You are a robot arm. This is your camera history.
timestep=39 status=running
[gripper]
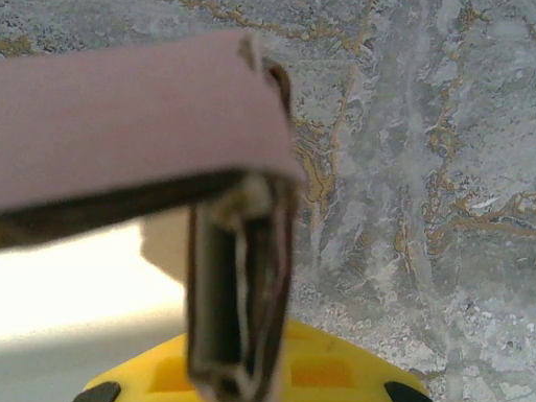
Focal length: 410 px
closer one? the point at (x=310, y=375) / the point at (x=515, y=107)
the point at (x=310, y=375)
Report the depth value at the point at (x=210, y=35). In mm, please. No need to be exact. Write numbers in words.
one hundred thirty-four millimetres
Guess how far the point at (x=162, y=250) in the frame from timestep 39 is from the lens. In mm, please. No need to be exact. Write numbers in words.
one hundred thirty-four millimetres
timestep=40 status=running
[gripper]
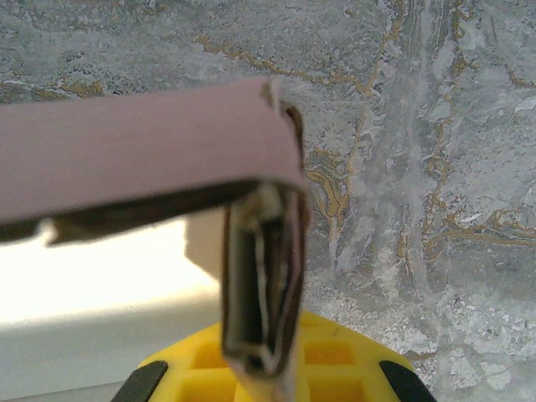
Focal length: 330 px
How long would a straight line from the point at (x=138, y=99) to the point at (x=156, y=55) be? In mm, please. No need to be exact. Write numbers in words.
nineteen millimetres
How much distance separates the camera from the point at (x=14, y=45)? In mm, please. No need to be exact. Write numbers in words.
one hundred twenty-six millimetres
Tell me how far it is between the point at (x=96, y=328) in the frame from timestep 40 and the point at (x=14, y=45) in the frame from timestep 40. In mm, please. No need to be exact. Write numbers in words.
one hundred nineteen millimetres
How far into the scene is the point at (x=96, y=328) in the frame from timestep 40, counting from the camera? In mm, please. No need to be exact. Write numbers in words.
one hundred thirty-nine millimetres
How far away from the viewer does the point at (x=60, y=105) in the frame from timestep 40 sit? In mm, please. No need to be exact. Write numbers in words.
one hundred twenty-nine millimetres
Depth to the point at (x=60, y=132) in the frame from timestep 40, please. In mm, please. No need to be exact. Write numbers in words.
one hundred thirty-one millimetres
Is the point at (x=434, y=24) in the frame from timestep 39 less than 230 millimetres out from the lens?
yes
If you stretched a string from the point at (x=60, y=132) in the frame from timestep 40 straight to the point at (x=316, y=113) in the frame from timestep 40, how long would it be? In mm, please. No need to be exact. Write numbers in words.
one hundred five millimetres
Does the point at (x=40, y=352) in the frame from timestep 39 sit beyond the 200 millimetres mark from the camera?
no
